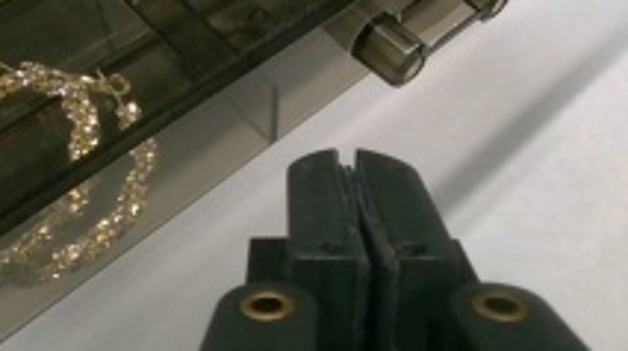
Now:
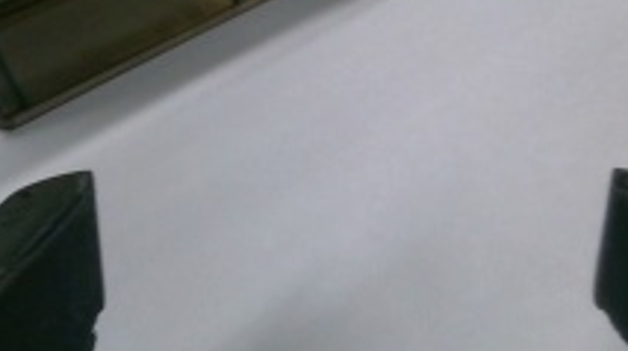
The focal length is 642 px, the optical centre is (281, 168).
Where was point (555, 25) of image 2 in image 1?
[453, 134]
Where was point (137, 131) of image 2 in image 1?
hidden
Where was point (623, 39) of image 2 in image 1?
[517, 148]
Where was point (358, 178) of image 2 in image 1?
hidden
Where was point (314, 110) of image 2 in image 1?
[214, 248]
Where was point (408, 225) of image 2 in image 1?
out of view
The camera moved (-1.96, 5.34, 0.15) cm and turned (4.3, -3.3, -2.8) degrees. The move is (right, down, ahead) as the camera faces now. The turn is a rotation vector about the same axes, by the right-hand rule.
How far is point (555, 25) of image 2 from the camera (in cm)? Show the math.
Same point in image 1: (453, 134)
Lens distortion: small
Without the rotation = (453, 134) rotated by (-4.3, 3.3, 2.8) degrees = (493, 192)
Parallax in y = 192 - 25 = 167 px
Pixels from centre = 192 - 168 = 24 px
Depth = (focal length * move down - pixels from centre * move ahead) / parallax = (642 * 5.34 - 24 * 0.15) / 167 = (3428.28 - 3.6) / 167 = 3424.68 / 167 = 20.5 cm
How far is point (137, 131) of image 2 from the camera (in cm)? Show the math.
Same point in image 1: hidden, so can't triangulate
Depth by eye: about 18.1 cm
